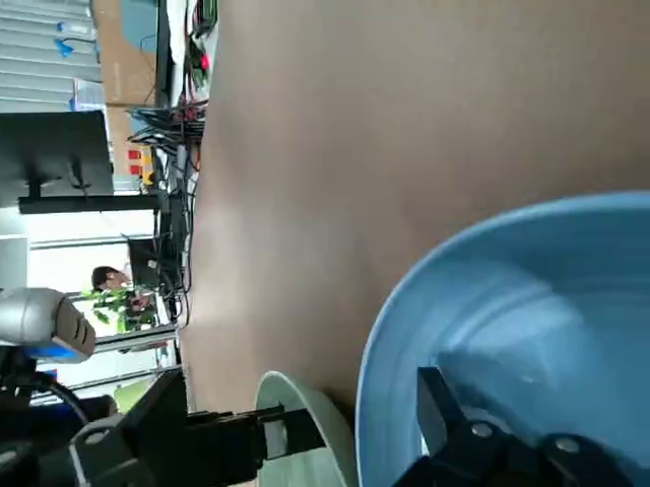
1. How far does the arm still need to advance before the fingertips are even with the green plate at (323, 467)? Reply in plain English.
Roughly 3.0 in.
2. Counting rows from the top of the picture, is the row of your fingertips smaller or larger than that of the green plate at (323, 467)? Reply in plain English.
The row number is smaller for the fingertips.
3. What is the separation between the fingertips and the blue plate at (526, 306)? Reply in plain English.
The blue plate at (526, 306) is 3.4 in away.
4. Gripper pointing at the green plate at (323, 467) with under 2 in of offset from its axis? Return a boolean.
false
